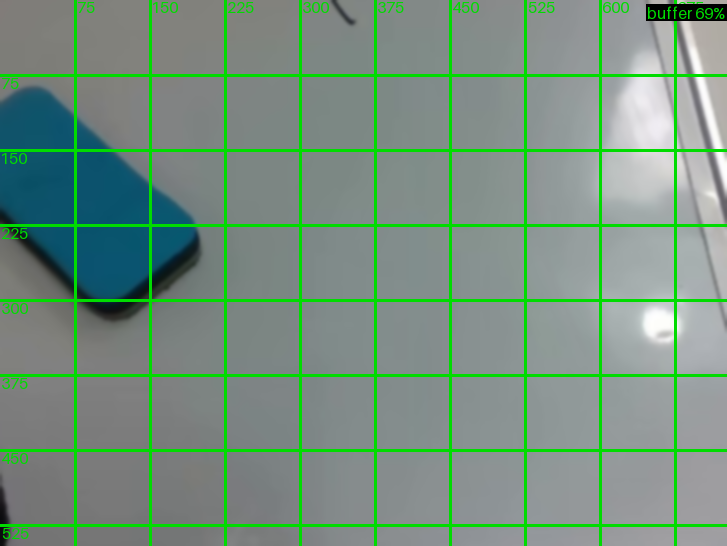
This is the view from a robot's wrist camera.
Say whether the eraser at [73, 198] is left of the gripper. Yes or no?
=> Yes
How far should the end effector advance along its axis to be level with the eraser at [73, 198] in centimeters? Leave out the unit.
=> 27.3
